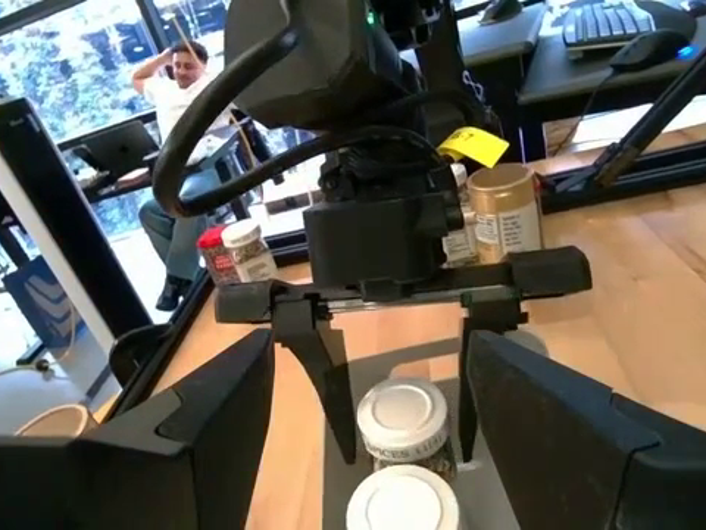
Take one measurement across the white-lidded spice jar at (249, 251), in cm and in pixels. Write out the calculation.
Actual size ~ 4.2 cm
Edge pixels: (233, 259), (267, 244)
Apparent size = sqrt((267 - 233)**2 + (259 - 244)**2) = 37 px
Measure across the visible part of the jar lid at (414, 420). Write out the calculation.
Actual size ~ 4.2 cm
Edge pixels: (358, 420), (446, 420)
Apparent size = 446 - 358 = 88 px
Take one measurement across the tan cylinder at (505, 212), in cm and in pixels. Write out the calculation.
Actual size ~ 5.6 cm
Edge pixels: (475, 217), (539, 207)
Apparent size = sqrt((539 - 475)**2 + (217 - 207)**2) = 65 px
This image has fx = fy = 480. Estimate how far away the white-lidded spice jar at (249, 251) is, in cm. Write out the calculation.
Depth = focal length * actual size / apparent size = 480 * 4.2 / 37 = 54.5 cm
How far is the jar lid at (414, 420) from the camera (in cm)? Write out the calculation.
Depth = focal length * actual size / apparent size = 480 * 4.2 / 88 = 22.9 cm
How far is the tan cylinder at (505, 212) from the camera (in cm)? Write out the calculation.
Depth = focal length * actual size / apparent size = 480 * 5.6 / 65 = 41.4 cm
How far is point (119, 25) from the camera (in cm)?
313.9
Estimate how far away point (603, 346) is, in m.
0.372
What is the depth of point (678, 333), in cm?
36.1
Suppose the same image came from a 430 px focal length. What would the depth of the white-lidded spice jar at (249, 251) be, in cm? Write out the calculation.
Depth = focal length * actual size / apparent size = 430 * 4.2 / 37 = 48.8 cm
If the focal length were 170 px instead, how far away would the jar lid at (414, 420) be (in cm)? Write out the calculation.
Depth = focal length * actual size / apparent size = 170 * 4.2 / 88 = 8.1 cm
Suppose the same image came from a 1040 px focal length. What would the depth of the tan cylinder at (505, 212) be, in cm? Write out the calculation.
Depth = focal length * actual size / apparent size = 1040 * 5.6 / 65 = 89.6 cm
